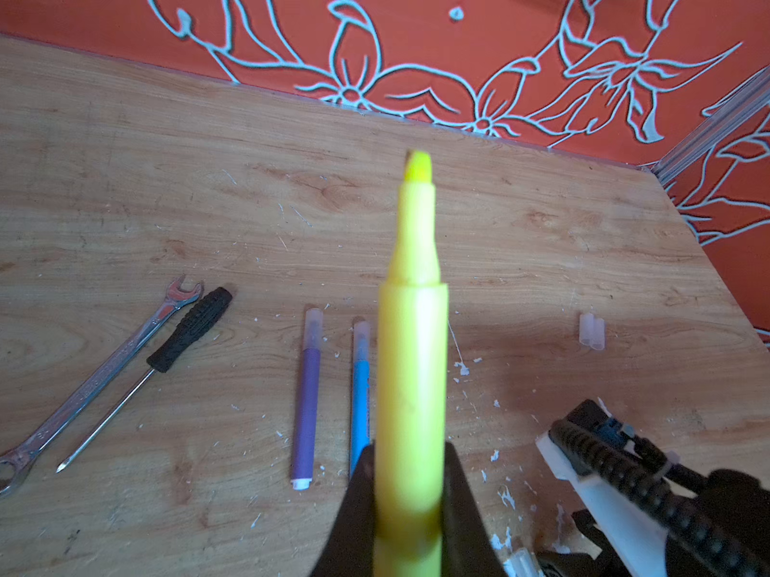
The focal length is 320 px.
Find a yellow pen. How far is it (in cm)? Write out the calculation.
Pixel: (413, 293)
Edges: (377, 363), (446, 364)
Size in the image = sqrt((446 - 377)^2 + (364 - 363)^2) = 69 px
Real size: about 1.5 cm
Distance = focal length * real size / size in the image = 320 * 1.5 / 69 = 7.0 cm
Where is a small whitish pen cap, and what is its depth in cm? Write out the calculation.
Pixel: (314, 315)
Edges: (311, 348), (315, 307)
Size in the image = sqrt((315 - 311)^2 + (348 - 307)^2) = 41 px
Real size: about 3.6 cm
Distance = focal length * real size / size in the image = 320 * 3.6 / 41 = 28.1 cm
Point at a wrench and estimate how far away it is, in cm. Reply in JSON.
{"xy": [15, 470], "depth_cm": 20.1}
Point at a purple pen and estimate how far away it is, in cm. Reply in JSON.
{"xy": [307, 397], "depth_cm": 26.4}
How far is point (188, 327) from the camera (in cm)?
25.9
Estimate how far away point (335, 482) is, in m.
0.252
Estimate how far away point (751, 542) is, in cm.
11.7
